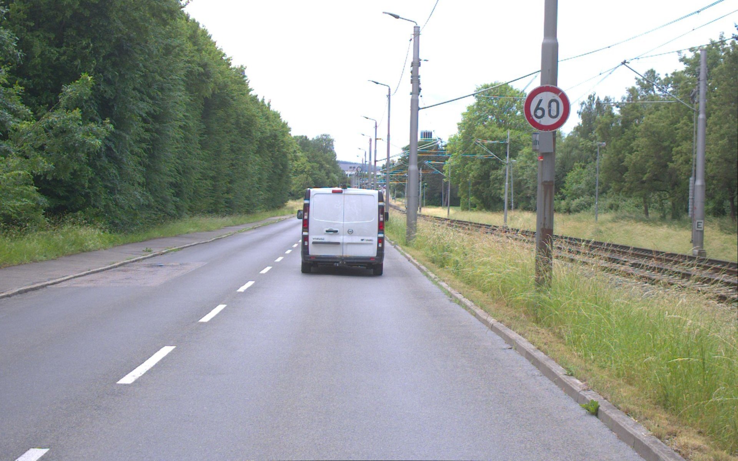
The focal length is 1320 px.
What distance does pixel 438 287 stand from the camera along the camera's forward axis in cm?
2601

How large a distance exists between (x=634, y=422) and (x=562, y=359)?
12.5 feet

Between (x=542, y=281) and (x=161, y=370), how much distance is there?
5.72m

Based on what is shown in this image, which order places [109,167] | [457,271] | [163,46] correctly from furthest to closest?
[163,46]
[109,167]
[457,271]

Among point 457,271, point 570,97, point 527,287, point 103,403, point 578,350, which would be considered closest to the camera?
point 103,403

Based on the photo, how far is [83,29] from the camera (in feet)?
146

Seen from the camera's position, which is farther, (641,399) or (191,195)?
(191,195)

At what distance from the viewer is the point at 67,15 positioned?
4462 cm

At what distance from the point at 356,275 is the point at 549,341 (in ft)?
49.2

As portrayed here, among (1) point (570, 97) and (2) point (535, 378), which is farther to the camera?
(1) point (570, 97)

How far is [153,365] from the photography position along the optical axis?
12.5 meters

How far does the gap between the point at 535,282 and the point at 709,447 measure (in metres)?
7.96

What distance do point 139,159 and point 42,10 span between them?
8519 mm

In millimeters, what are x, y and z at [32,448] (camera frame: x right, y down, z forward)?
(-2087, 1383, 8224)

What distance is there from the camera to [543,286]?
52.9 feet

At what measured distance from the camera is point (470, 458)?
8.27 meters

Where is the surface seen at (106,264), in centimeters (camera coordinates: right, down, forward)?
(-628, 92, 3182)

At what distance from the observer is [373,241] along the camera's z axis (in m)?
28.4

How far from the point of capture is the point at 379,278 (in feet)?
93.7

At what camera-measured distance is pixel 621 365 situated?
12233 mm

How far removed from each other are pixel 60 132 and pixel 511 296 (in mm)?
25757

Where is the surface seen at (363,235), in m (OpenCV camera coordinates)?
(-0.07, 0.20, 28.35)

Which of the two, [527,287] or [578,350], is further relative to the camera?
[527,287]
